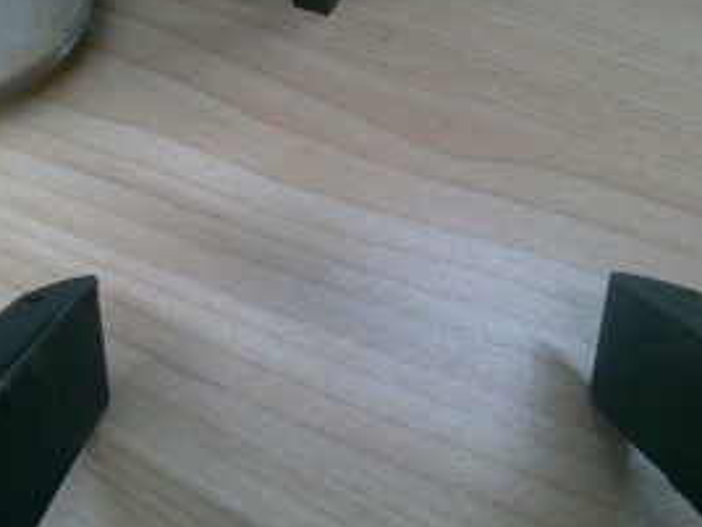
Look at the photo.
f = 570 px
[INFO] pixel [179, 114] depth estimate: 7 inches.
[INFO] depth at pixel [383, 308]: 6 inches.
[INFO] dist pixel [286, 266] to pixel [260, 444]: 2 inches.
